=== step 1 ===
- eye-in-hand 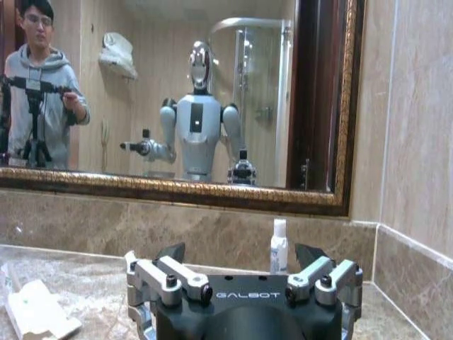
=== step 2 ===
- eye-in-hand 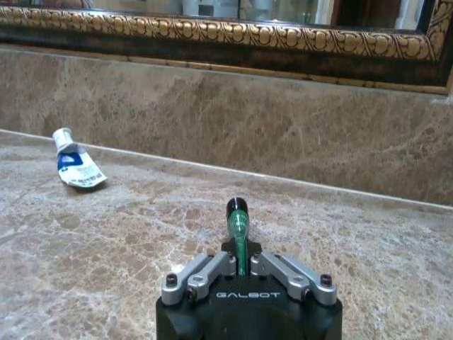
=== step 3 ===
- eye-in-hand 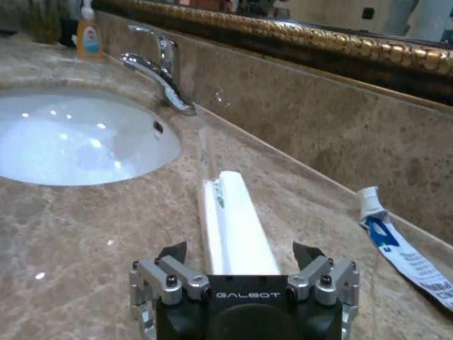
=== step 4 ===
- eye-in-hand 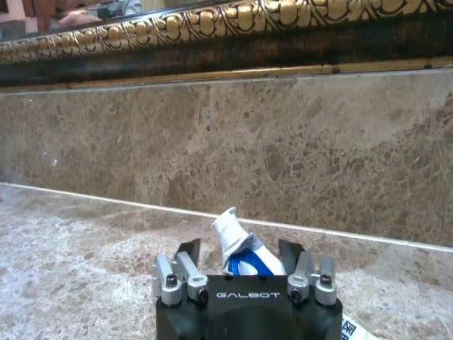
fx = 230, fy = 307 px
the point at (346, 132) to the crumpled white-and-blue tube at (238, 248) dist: 13 centimeters
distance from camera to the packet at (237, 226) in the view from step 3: 23 centimeters
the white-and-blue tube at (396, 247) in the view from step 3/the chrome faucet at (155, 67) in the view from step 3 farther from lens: the chrome faucet
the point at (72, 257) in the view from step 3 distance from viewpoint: 19 centimeters
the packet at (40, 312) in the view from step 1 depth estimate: 41 centimeters
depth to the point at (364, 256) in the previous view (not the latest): 26 centimeters
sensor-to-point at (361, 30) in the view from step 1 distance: 62 centimeters
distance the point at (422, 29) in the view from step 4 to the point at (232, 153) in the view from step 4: 18 centimeters
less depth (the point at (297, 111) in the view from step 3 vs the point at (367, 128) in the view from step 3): the point at (367, 128) in the view from step 3
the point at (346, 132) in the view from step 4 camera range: 22 centimeters
